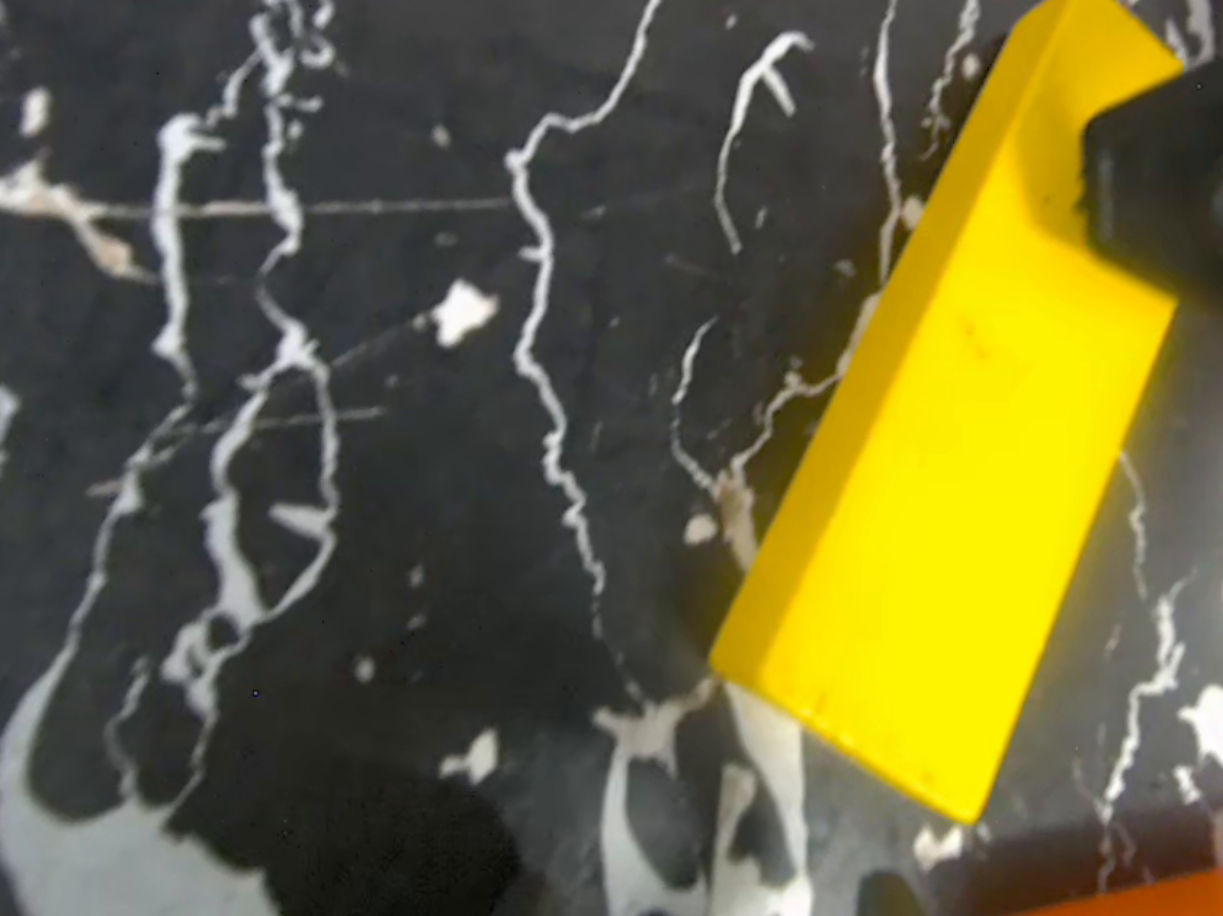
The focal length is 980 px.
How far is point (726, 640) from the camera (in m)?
0.099
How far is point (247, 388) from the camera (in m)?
0.096
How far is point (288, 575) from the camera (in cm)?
9.5
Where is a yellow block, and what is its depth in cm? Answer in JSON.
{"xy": [911, 574], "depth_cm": 9.9}
